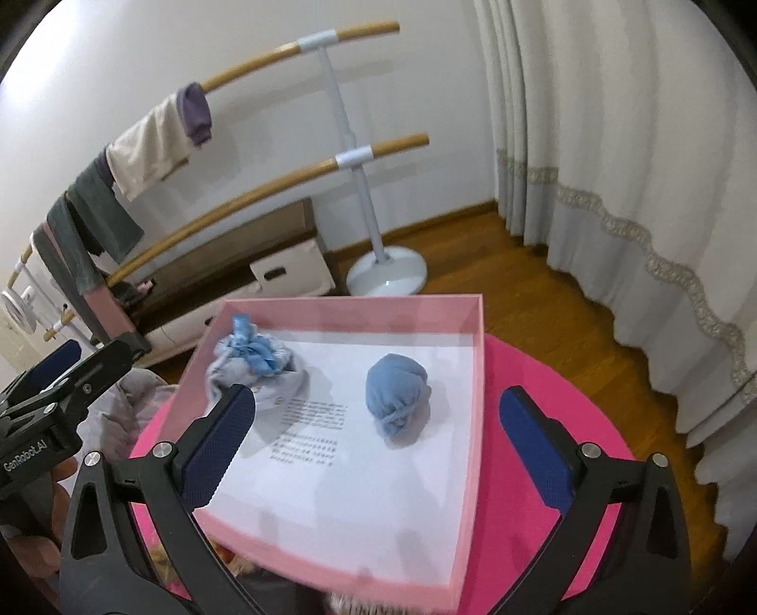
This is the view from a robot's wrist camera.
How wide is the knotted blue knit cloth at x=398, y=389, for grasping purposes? 0.047 m.
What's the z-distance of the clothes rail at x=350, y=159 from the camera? 0.924 m.
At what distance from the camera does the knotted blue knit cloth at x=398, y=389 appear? 0.210 m.
